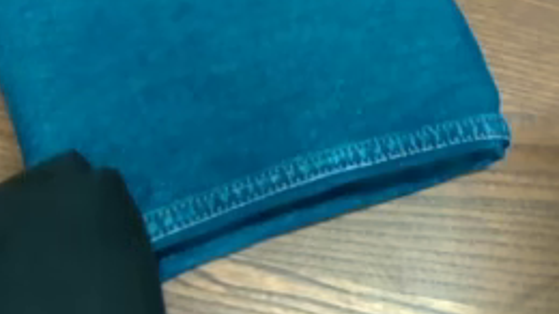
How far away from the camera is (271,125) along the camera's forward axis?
317 mm

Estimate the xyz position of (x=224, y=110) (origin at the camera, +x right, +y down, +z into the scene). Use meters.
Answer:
(-0.024, -0.020, 0.320)

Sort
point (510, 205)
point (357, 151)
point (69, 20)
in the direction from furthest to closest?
point (510, 205)
point (69, 20)
point (357, 151)

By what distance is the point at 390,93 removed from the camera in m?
0.326

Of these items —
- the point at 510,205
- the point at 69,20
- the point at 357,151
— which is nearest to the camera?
the point at 357,151

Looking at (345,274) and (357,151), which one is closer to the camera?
(357,151)

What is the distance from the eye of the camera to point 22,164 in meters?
0.355

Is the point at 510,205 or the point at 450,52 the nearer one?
the point at 450,52

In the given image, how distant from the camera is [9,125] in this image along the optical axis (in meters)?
0.364

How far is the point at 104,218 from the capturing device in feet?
0.902

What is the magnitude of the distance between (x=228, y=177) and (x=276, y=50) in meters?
0.065

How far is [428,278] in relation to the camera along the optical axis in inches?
13.58

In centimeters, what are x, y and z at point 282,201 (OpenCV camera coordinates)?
(0.2, 2.0, 31.2)

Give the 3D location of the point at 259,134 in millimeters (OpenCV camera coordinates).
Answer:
(-8, -9, 316)

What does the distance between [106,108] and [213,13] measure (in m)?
0.067

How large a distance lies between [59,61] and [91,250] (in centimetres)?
10.3

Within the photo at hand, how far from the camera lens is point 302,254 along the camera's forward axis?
346mm

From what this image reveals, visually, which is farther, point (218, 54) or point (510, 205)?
point (510, 205)

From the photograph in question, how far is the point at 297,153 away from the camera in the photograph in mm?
313

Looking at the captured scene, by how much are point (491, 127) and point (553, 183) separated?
0.070 m

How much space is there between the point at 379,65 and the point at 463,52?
4.5cm

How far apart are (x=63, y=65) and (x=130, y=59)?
0.098 feet

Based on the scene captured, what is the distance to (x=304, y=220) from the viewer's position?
344 millimetres
